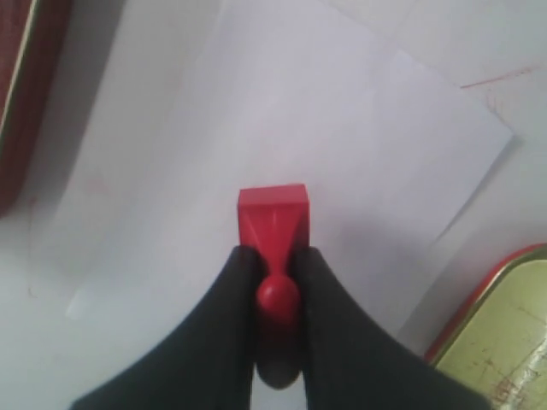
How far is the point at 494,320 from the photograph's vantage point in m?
0.17

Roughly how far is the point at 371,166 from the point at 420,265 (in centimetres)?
4.4

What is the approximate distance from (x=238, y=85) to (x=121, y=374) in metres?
0.11

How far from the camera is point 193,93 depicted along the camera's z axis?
0.15 meters

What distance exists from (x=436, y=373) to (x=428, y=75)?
11.3 cm

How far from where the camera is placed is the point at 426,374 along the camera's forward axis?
2.50 inches

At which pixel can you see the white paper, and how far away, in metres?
(300, 112), 0.152 metres

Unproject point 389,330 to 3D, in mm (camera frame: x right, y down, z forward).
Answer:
(47, 58, 170)

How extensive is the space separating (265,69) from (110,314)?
0.370 ft

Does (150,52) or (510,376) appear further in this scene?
(510,376)

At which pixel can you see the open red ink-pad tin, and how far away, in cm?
[23,94], 13.9 cm

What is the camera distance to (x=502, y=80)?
15.0cm

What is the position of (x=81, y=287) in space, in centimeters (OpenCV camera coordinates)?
(-7.5, 4.0, 16.6)

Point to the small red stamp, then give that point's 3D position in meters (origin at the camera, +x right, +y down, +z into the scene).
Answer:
[273,214], at (0.000, 0.007, 0.106)

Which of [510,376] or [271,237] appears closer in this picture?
[271,237]

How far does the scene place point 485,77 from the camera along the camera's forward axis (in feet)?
0.49

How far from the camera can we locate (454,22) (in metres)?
0.15

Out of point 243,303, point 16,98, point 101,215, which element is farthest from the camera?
point 101,215

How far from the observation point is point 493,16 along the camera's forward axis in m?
0.15

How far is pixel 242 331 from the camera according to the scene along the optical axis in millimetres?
82
